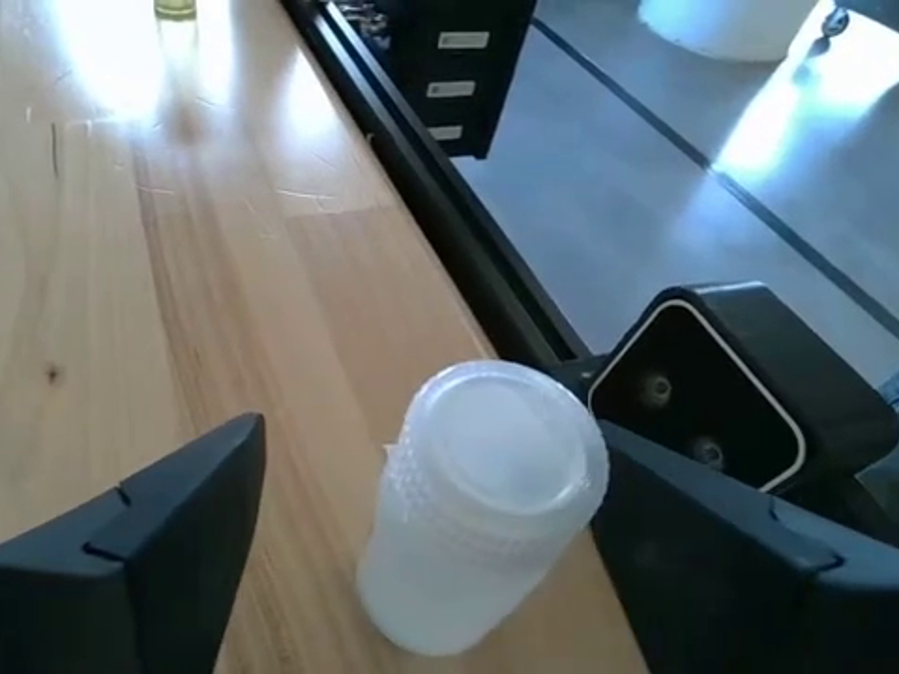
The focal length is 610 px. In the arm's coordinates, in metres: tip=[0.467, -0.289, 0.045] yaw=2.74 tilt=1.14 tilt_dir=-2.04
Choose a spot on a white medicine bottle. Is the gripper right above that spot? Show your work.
White medicine bottle: at (486, 506)
Spot straight below the gripper: (424, 449)
Gap right in the picture: about 0.005 m
Gap up in the picture: about -0.019 m
Picture right, in the arm's axes = (cos(yaw), sin(yaw)) = (cos(2.74), sin(2.74)) = (-0.920, 0.391)
Picture up, in the arm's axes = (-sin(yaw), cos(yaw)) = (-0.391, -0.920)
Move = gap right * picture right + gap up * picture up = 0.005 * (-0.920, 0.391) + (-0.019) * (-0.391, -0.920) = (0.003, 0.019) m
Goal = tip + move = (0.467, -0.289) + (0.003, 0.019) = (0.470, -0.270) m
Distance to move = sqrt(0.003^2 + 0.019^2) = 0.019 m
Lined up (within 0.02 m)? 0.019 < 0.02, so yes
